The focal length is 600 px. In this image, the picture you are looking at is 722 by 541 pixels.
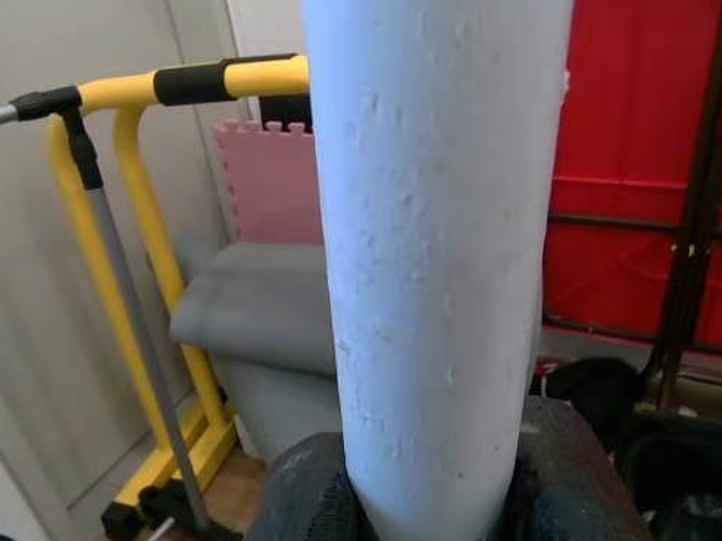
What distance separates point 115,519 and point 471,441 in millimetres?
1038

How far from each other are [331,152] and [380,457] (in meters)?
0.04

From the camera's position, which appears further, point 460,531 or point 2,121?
point 2,121

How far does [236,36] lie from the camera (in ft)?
3.52

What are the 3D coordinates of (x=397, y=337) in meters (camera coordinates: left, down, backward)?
(-0.004, 0.007, -0.061)

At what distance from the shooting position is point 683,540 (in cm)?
63.5

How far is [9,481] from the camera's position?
0.85m

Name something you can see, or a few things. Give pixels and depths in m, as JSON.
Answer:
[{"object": "white handle", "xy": [433, 240], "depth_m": 0.057}]

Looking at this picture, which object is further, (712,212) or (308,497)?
(712,212)

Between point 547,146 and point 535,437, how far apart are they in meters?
0.04

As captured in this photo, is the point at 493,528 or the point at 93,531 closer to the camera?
the point at 493,528

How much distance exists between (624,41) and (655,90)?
2.93 inches

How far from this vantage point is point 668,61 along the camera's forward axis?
2.411ft

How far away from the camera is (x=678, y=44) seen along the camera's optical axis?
721mm

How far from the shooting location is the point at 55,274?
0.94m

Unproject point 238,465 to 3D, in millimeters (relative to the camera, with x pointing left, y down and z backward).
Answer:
(221, 352, -1079)

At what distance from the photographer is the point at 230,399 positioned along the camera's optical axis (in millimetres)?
973

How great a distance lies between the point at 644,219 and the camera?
0.84 meters
